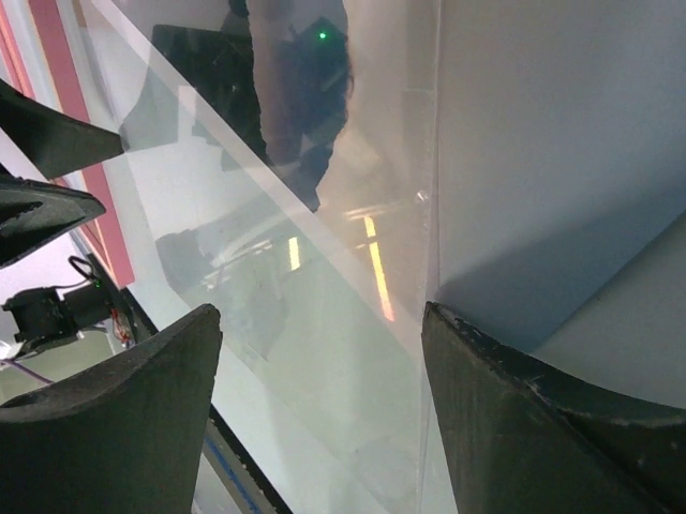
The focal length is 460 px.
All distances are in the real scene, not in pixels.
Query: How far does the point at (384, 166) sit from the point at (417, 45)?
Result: Close to 0.037 m.
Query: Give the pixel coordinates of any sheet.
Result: (346, 352)
